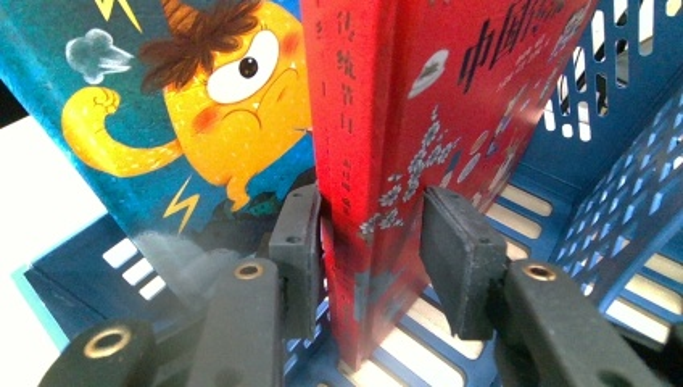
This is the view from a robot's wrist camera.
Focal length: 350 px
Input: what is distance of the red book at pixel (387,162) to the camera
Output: 7.0 cm
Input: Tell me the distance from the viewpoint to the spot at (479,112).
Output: 9.6 cm
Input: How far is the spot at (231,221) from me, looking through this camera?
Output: 17.3 cm
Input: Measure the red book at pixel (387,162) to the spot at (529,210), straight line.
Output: 21.7 cm
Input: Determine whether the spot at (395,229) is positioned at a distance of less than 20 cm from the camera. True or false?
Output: True
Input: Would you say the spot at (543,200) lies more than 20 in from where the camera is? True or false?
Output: False
